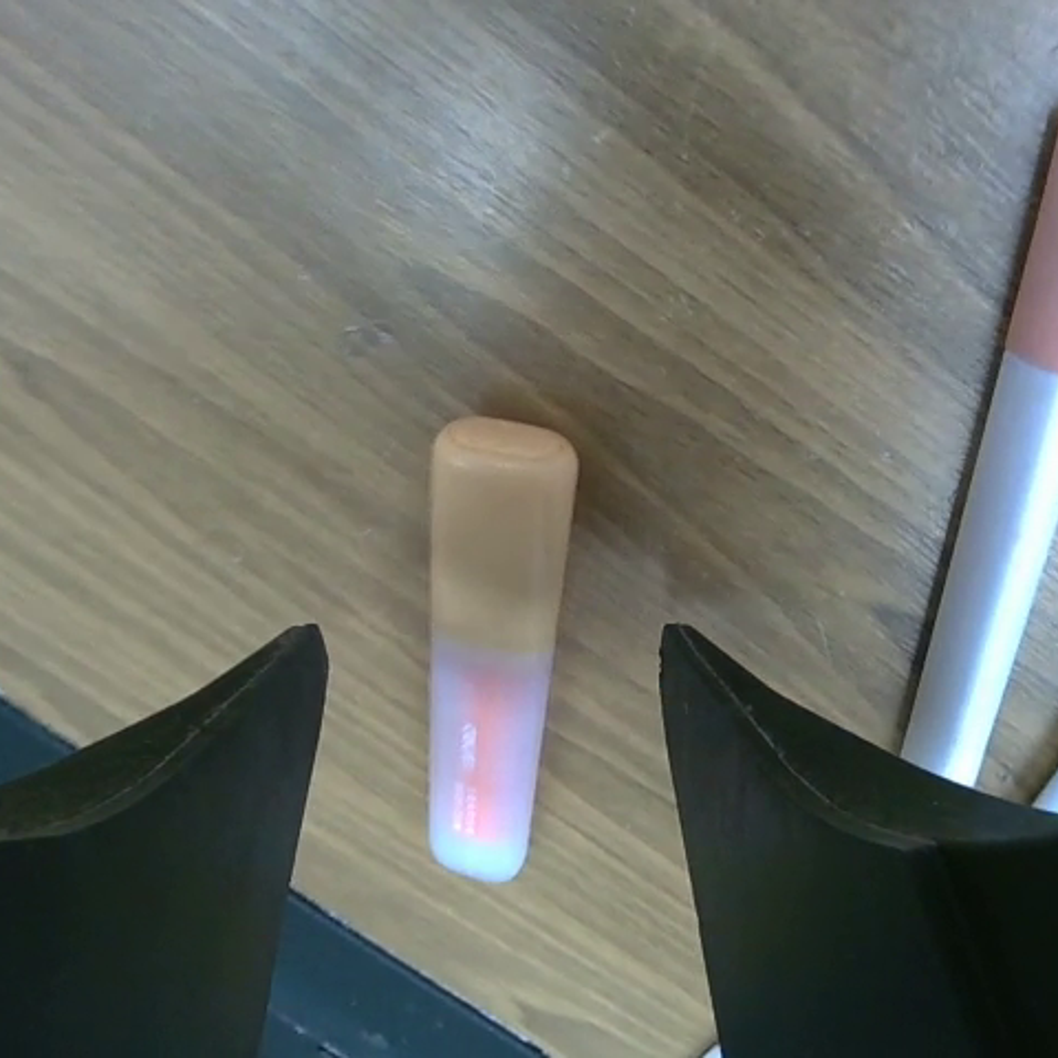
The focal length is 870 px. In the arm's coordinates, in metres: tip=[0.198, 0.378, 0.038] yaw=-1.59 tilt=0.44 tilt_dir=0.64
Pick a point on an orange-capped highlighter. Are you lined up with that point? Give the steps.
Orange-capped highlighter: at (501, 474)
Spot straight below the gripper: (498, 628)
Error right in the image ≈ 0.002 m
Error up in the image ≈ 0.030 m
Image right, in the arm's axes = (cos(yaw), sin(yaw)) = (cos(-1.59), sin(-1.59)) = (-0.019, -1.000)
Image up, in the arm's axes = (-sin(yaw), cos(yaw)) = (1.000, -0.019)
Move = error right × image right + error up × image up = 0.002 × (-0.019, -1.000) + 0.030 × (1.000, -0.019) = (0.030, -0.003) m
New position = tip + move = (0.198, 0.378) + (0.030, -0.003) = (0.228, 0.375) m
Length of the move = √(0.030² + (-0.003)²) = 0.030 m
Lined up (within 0.02 m)? 0.030 ≥ 0.02, so no
